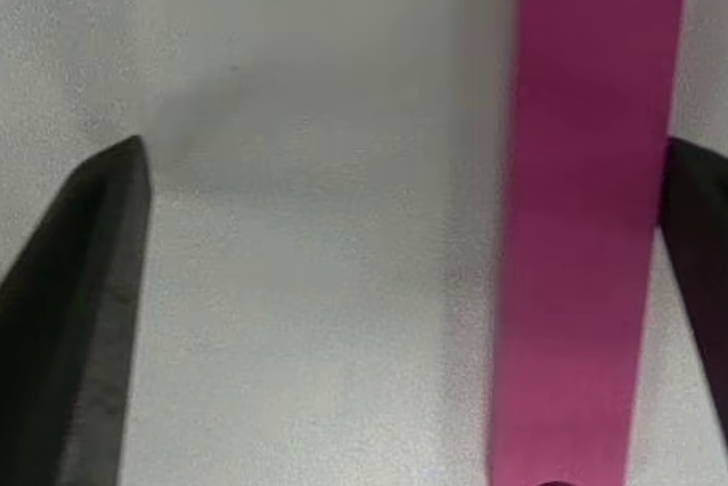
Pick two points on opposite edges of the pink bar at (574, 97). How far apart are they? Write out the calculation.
Real size ≈ 1.9 cm
Endpoints: (508, 93), (672, 104)
Apparent size = √((672 − 508)² + (104 − 93)²) = 164 px
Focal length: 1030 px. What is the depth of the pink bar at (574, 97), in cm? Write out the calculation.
Distance from the camera = focal length × real size / apparent size = 1030 × 1.9 / 164 = 11.9 cm
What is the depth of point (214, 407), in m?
0.142
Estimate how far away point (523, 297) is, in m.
0.127
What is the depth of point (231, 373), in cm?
14.0
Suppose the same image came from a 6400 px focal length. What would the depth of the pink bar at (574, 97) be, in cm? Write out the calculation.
Distance from the camera = focal length × real size / apparent size = 6400 × 1.9 / 164 = 74.1 cm
